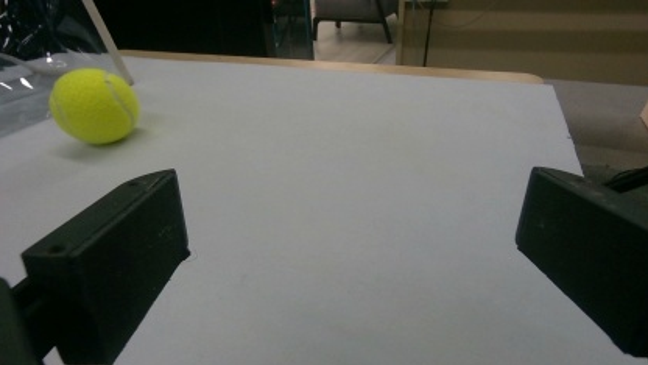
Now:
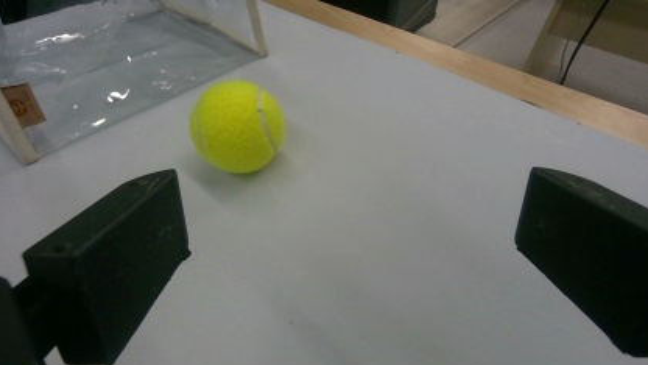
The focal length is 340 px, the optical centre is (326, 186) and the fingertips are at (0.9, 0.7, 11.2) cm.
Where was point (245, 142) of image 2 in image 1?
[97, 105]
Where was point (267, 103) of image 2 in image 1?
[114, 79]
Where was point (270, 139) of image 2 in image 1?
[122, 104]
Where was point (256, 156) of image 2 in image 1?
[111, 118]
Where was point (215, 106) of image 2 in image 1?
[68, 82]
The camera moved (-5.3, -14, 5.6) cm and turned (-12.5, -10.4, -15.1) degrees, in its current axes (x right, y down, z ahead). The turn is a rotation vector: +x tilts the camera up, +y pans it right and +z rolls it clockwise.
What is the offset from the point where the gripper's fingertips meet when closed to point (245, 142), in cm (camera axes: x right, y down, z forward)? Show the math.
Same point in image 1: (97, 105)
Lens distortion: small
With the camera's turn undone = (97, 105) rotated by (12.5, 10.4, 15.1) degrees = (198, -17)
Parallax in y = -17 − 142 = -159 px
Pixels from centre = -17 − 186 = -203 px
Depth = (focal length × move down − pixels from centre × move ahead) ÷ parallax = (340 × (-14) − (-203) × 5.6) ÷ (-159) = (-4760 − (-1136.8)) ÷ (-159) = -3623.2 ÷ (-159) = 22.8 cm
Right of the camera = (x − centre x) × depth ÷ focal length = (245 − 326) × 22.8 ÷ 340 = -5.4 cm
Down from the camera = (y − centre y) × depth ÷ focal length = (142 − 186) × 22.8 ÷ 340 = -3.0 cm
Offset = (right, down, depth) − fingertips = (-5.4, -3.0, 22.8) − (0.9, 0.7, 11.2) = (-6.3, -3.7, 11.6) cm
If I closed now, would that point be between the fingertips? no
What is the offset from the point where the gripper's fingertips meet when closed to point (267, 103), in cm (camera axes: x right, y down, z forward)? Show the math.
Same point in image 1: (114, 79)
Lens distortion: small
With the camera's turn undone = (114, 79) rotated by (12.5, 10.4, 15.1) degrees = (218, -43)
Parallax in y = -43 − 103 = -146 px
Pixels from centre = -43 − 186 = -229 px
Depth = (focal length × move down − pixels from centre × move ahead) ÷ parallax = (340 × (-14) − (-229) × 5.6) ÷ (-146) = (-4760 − (-1282.4)) ÷ (-146) = -3477.6 ÷ (-146) = 23.8 cm
Right of the camera = (x − centre x) × depth ÷ focal length = (267 − 326) × 23.8 ÷ 340 = -4.1 cm
Down from the camera = (y − centre y) × depth ÷ focal length = (103 − 186) × 23.8 ÷ 340 = -5.8 cm
Offset = (right, down, depth) − fingertips = (-4.1, -5.8, 23.8) − (0.9, 0.7, 11.2) = (-5.0, -6.5, 12.6) cm
If I closed now, would that point be between the fingertips? no
